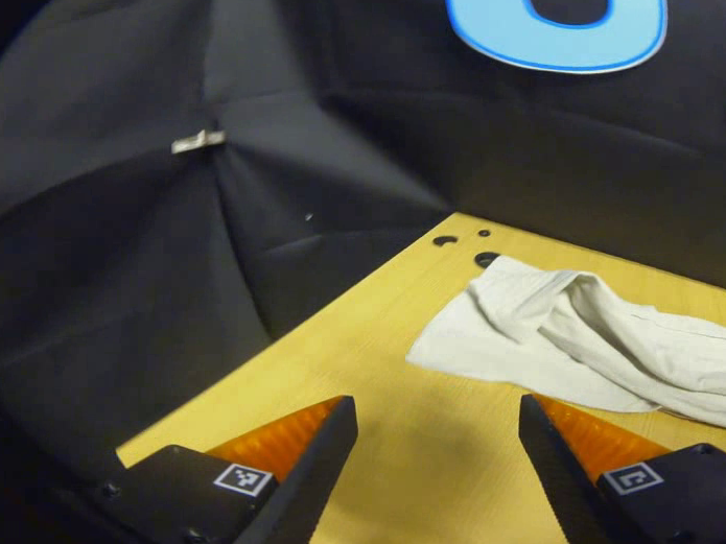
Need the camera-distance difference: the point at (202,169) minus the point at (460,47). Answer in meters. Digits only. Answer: 0.206
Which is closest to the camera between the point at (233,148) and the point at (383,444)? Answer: point at (383,444)
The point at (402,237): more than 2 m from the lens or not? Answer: No.
